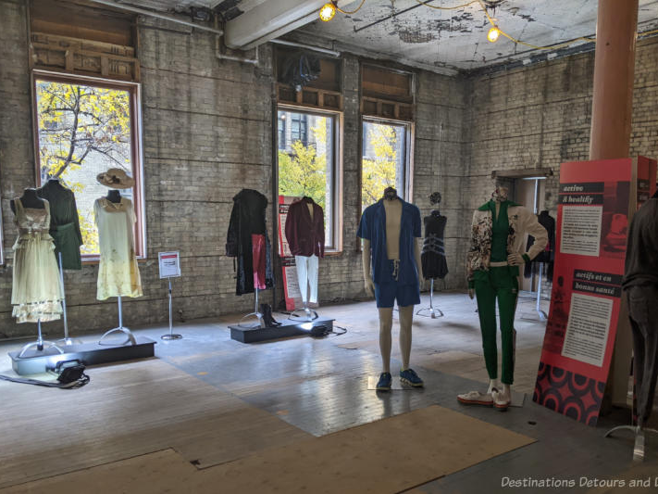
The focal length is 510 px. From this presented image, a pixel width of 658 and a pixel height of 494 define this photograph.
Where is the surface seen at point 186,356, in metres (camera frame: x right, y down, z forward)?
(-1.54, 1.18, 5.60)

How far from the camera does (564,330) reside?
12.6 ft

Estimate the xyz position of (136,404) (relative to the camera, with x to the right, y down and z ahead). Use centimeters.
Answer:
(-153, 125, 413)

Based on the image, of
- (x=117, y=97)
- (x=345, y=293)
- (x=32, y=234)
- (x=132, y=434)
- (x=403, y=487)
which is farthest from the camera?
(x=345, y=293)

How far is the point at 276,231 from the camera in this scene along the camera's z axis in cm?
805

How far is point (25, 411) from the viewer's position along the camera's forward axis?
4014 mm

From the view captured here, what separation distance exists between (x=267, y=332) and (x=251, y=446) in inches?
119

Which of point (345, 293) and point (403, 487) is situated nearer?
point (403, 487)

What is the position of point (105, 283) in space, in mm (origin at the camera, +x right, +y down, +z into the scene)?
(-2424, 393, 5670)

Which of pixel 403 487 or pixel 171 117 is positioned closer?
pixel 403 487

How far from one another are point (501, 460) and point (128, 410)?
2750mm

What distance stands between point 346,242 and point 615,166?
576 cm

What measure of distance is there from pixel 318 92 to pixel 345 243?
2.60 meters

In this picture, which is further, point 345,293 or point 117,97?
point 345,293

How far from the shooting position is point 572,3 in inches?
267

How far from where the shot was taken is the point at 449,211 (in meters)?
10.4

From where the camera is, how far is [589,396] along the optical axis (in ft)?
11.9

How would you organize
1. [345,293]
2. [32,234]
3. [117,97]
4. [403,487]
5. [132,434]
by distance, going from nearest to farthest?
1. [403,487]
2. [132,434]
3. [32,234]
4. [117,97]
5. [345,293]

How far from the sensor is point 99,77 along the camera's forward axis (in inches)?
264

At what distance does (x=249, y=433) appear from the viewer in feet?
11.6

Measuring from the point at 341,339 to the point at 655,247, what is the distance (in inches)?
157

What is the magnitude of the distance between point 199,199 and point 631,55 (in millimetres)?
5594

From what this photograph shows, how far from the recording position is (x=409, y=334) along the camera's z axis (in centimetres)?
443
